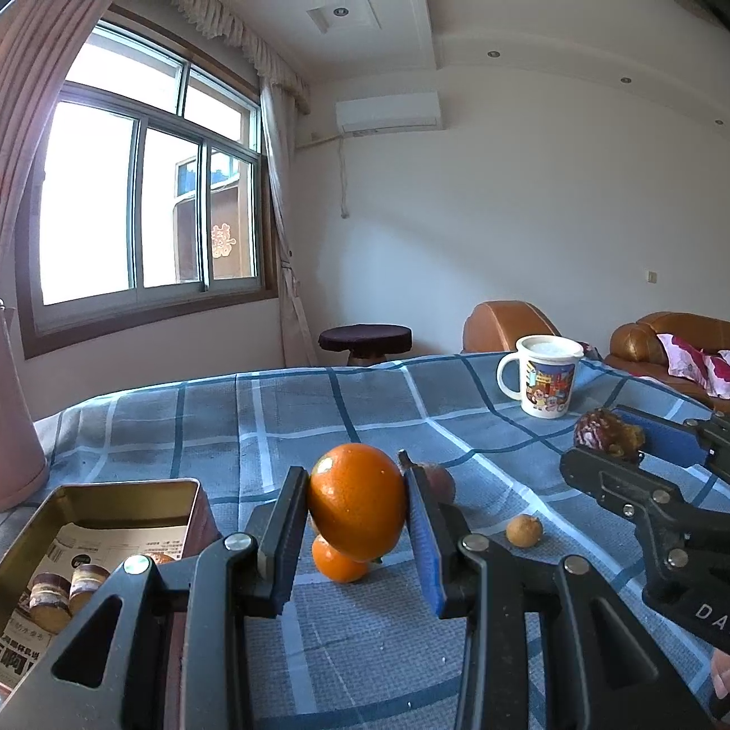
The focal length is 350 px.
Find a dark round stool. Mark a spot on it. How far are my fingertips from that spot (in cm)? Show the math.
Where the fingertips would meet: pixel (351, 477), depth: about 13.1 cm
Dark round stool: pixel (369, 343), depth: about 213.9 cm
Forward = object depth - fingertip depth = 213.9 - 13.1 = 200.8 cm
Right of the fingertips: about 10.9 cm
Down from the fingertips: about -30.7 cm
Distance = sqrt(forward^2 + right^2 + down^2) = sqrt(200.8^2 + 10.9^2 + (-30.7)^2) = 203.4 cm
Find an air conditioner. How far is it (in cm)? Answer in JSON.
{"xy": [404, 112], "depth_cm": 189.8}
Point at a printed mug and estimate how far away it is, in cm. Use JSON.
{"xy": [547, 361], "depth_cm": 38.6}
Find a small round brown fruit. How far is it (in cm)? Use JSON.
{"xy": [525, 530], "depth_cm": 20.3}
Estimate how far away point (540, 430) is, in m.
0.383
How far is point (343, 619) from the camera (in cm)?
16.7
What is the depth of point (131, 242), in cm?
118.6
